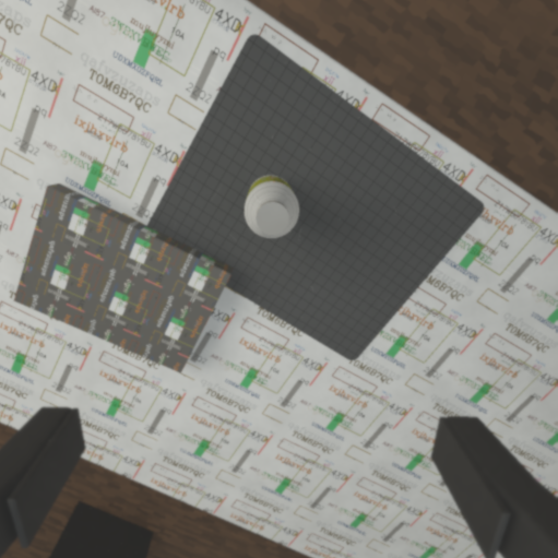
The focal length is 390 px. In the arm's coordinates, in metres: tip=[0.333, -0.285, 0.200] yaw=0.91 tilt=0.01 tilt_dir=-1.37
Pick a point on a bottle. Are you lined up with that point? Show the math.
Bottle: at (271, 209)
Where the gripper would land: (262, 221)
Error right in the picture ≈ 0.008 m
Error up in the picture ≈ 0.011 m
Picture right, in the arm's axes = (cos(yaw), sin(yaw)) = (cos(0.91), sin(0.91)) = (0.614, 0.790)
Picture up, in the arm's axes = (-sin(yaw), cos(yaw)) = (-0.790, 0.614)
Move = error right × picture right + error up × picture up = 0.008 × (0.614, 0.790) + 0.011 × (-0.790, 0.614) = (-0.004, 0.013) m
New position = tip + move = (0.333, -0.285) + (-0.004, 0.013) = (0.329, -0.272) m
Distance to move = √((-0.004)² + 0.013²) = 0.014 m
Lined up (within 0.02 m)? 0.014 < 0.02, so yes
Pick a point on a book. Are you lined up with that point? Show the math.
Book: at (119, 279)
Where the gripper would land: (262, 221)
Error right in the picture ≈ -0.182 m
Error up in the picture ≈ -0.097 m
Picture right, in the arm's axes = (cos(yaw), sin(yaw)) = (cos(0.91), sin(0.91)) = (0.614, 0.790)
Picture up, in the arm's axes = (-sin(yaw), cos(yaw)) = (-0.790, 0.614)
Move = error right × picture right + error up × picture up = -0.182 × (0.614, 0.790) + (-0.097) × (-0.790, 0.614) = (-0.035, -0.203) m
New position = tip + move = (0.333, -0.285) + (-0.035, -0.203) = (0.298, -0.488) m
Distance to move = √((-0.035)² + (-0.203)²) = 0.206 m
Lined up (within 0.02 m)? 0.206 ≥ 0.02, so no
